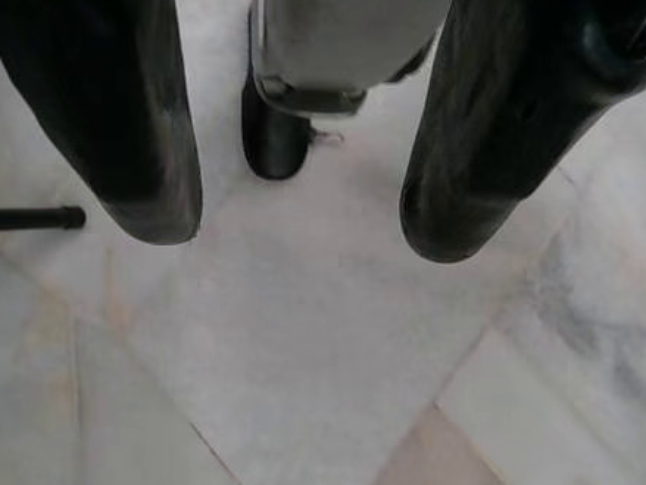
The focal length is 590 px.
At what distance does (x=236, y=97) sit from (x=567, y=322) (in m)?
0.46

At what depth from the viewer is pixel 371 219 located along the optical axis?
663 mm

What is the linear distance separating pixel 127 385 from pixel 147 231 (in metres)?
0.55

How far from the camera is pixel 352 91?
340mm

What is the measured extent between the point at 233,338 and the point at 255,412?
0.08 m

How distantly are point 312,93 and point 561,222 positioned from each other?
1.557 ft

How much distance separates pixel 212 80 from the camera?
630 millimetres

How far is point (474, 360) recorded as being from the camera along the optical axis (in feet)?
2.24

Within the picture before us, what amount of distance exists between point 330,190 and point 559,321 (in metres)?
0.32

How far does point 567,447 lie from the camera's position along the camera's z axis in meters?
0.70

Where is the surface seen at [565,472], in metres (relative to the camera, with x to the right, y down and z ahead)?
(0.291, 0.276, 0.701)

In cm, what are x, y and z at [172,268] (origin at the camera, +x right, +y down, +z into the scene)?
(-15.9, 2.8, 61.8)

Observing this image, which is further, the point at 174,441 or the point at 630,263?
the point at 630,263

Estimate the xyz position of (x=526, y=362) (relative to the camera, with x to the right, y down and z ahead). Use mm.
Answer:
(238, 141, 695)

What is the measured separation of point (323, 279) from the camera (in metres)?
0.65

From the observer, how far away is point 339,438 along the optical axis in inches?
25.36

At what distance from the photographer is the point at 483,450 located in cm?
68.0

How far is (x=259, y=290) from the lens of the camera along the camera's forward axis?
2.081 feet

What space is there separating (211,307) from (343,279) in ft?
0.48

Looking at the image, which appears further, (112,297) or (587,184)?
(587,184)
